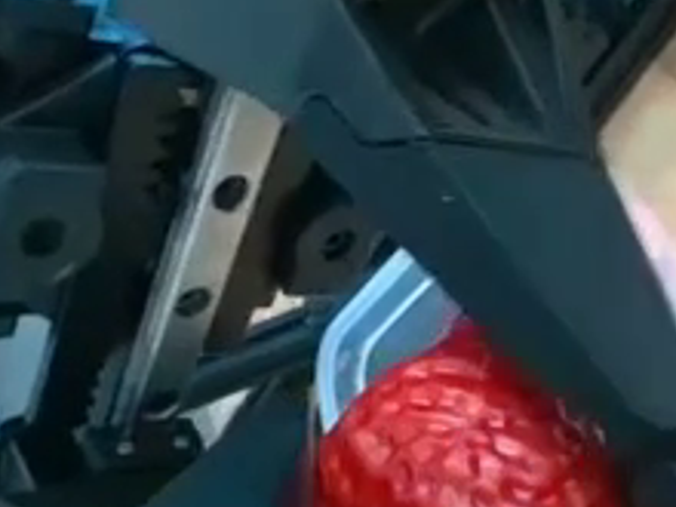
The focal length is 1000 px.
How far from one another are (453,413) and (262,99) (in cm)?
4.1

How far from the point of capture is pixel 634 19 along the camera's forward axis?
384mm

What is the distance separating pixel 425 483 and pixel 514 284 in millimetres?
20

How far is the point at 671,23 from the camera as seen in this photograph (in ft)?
1.273

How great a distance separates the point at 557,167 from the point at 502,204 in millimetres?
10

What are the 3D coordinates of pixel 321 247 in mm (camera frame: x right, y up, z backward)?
(-3, 1, -167)

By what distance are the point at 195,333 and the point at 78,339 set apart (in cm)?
1.8

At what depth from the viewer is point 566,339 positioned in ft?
0.292

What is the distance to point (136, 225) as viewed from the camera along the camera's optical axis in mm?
151

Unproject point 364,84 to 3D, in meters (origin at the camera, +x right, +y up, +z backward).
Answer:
(0.003, 0.017, -0.101)

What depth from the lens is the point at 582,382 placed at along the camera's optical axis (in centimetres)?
8.9

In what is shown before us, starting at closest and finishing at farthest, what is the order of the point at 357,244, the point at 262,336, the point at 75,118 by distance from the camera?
the point at 75,118
the point at 357,244
the point at 262,336

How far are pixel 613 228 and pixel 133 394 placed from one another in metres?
0.092

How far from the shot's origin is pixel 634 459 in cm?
9.1

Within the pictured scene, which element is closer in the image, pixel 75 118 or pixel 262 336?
pixel 75 118

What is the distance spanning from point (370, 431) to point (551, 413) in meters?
0.017

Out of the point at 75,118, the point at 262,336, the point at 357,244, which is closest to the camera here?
the point at 75,118

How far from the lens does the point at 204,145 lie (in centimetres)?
14.5

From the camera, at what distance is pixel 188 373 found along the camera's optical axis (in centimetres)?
16.5

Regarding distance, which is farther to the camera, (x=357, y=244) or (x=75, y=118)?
(x=357, y=244)

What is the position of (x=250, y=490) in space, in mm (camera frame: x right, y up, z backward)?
(-7, -19, -80)

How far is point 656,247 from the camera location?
0.381 meters
